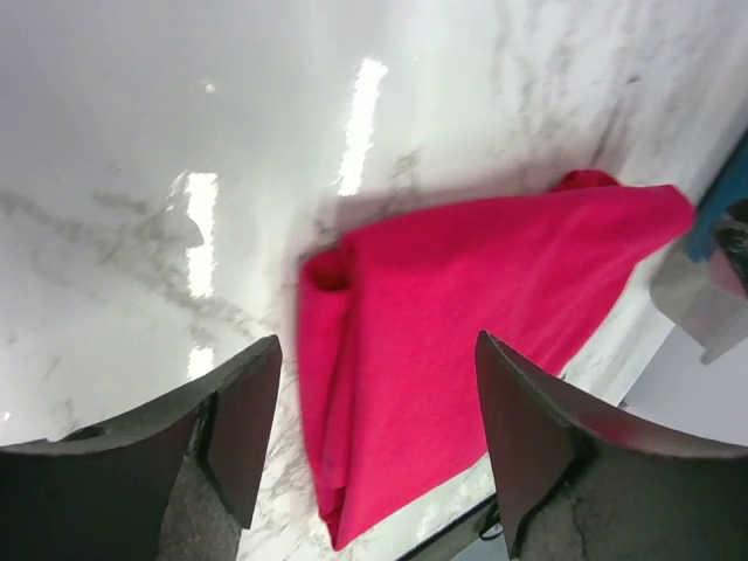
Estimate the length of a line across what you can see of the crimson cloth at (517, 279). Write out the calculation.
Physical size: about 24.4 cm
Edges: (302, 417), (665, 186)
Size in the image = sqrt((665 - 302)^2 + (417 - 186)^2) = 430 px
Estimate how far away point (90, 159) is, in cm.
12.2
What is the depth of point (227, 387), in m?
0.10
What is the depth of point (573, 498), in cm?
7.2
